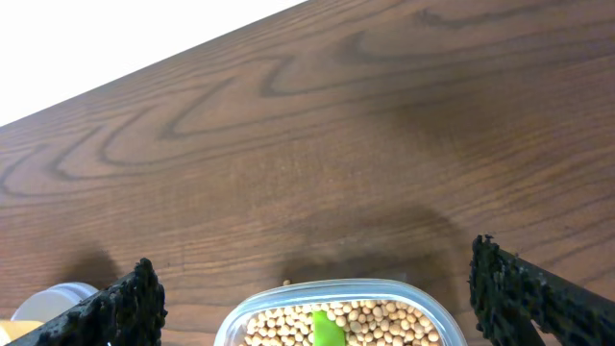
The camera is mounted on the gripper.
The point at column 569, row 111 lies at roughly 23.8 cm from the camera.
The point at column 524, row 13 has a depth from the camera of 26.6 cm.
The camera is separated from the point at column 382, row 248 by 26.0 cm.
